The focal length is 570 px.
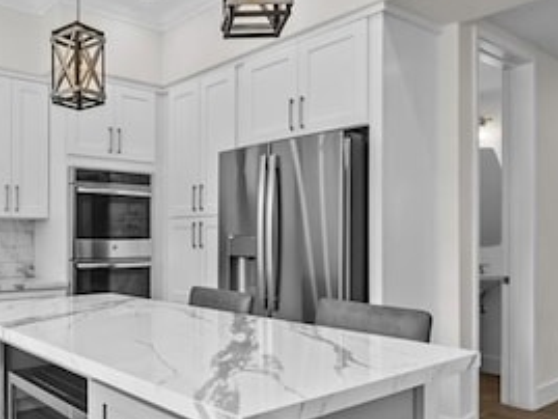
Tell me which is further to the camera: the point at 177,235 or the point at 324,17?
the point at 177,235

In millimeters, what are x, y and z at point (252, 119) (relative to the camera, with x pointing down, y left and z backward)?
(-590, 220, -3907)

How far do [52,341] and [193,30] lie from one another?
129 inches

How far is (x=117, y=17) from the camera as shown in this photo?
14.2 ft

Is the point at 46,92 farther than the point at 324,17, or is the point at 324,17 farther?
the point at 46,92

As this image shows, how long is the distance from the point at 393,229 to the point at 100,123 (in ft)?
7.51

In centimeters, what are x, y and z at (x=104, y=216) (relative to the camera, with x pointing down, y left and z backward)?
(5, 135, -421)

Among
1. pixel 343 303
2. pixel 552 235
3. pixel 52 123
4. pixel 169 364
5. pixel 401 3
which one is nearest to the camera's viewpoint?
pixel 169 364

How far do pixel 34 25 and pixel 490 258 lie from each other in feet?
13.6

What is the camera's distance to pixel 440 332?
365 cm

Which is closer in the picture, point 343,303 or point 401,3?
point 343,303

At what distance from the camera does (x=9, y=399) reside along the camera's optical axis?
6.21 feet

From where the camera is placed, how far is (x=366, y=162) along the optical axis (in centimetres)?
330

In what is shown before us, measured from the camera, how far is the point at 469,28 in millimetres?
3806

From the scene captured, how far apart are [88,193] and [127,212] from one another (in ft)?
1.22

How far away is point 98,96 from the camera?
2251mm

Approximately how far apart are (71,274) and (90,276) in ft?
0.56

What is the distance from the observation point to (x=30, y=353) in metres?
1.76

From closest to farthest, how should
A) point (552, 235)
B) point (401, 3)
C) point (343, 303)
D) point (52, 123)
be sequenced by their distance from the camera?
point (343, 303)
point (401, 3)
point (52, 123)
point (552, 235)

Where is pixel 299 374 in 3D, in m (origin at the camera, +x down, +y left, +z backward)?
(0.38, -0.03, -1.33)

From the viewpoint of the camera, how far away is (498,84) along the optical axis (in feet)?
17.4

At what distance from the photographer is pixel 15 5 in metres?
3.95

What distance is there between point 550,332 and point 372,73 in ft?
8.68
